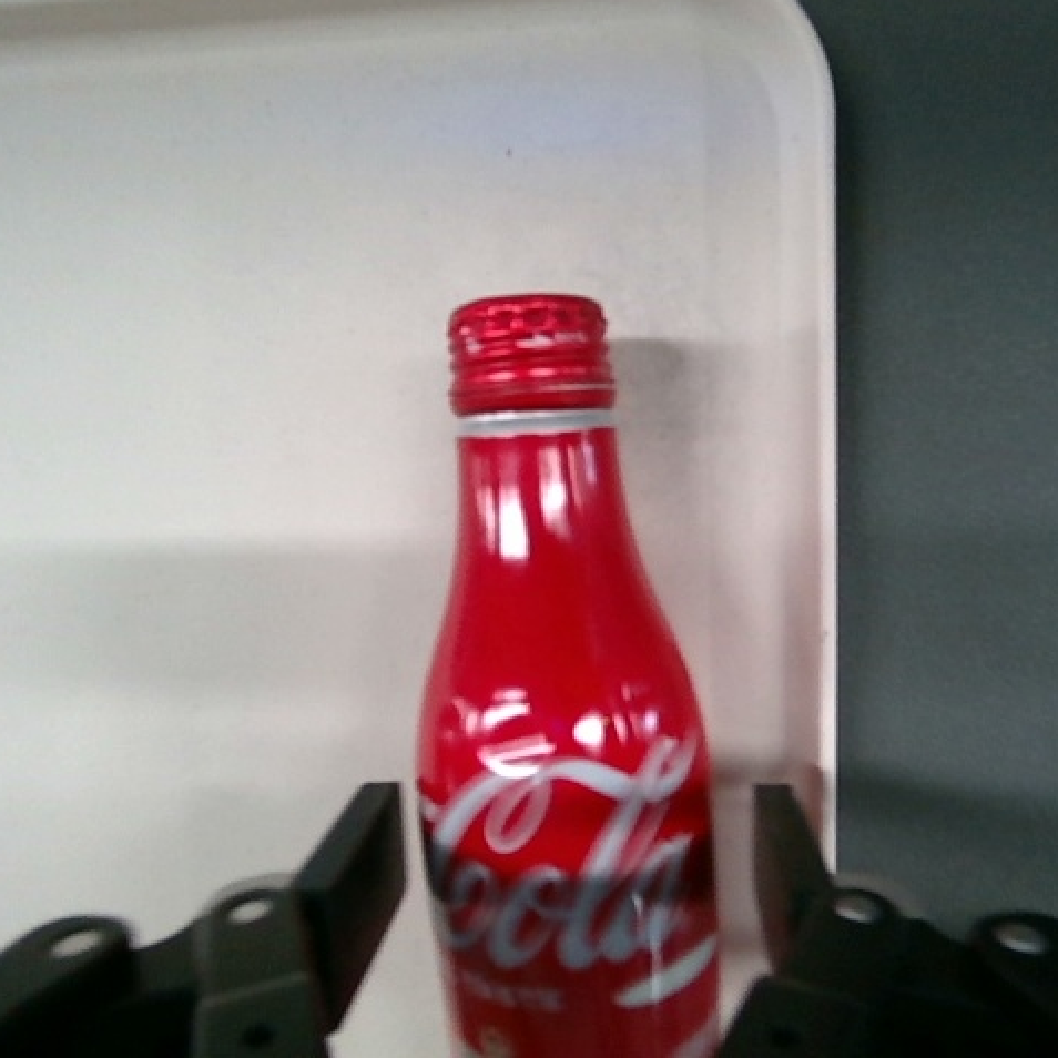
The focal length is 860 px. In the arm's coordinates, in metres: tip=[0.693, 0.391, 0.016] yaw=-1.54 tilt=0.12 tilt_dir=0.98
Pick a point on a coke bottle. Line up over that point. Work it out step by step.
Coke bottle: pixel (566, 726)
Going straight down, the gripper lands at: (566, 820)
Error right in the image ≈ 0.004 m
Error up in the image ≈ 0.023 m
Image right, in the arm's axes = (cos(yaw), sin(yaw)) = (cos(-1.54), sin(-1.54)) = (0.031, -1.000)
Image up, in the arm's axes = (-sin(yaw), cos(yaw)) = (1.000, 0.031)
Move = error right × image right + error up × image up = 0.004 × (0.031, -1.000) + 0.023 × (1.000, 0.031) = (0.023, -0.003) m
Goal = tip + move = (0.693, 0.391) + (0.023, -0.003) = (0.716, 0.388) m
Distance to move = √(0.023² + (-0.003)²) = 0.023 m
Lined up before moving (within 0.02 m)? 0.023 ≥ 0.02, so no
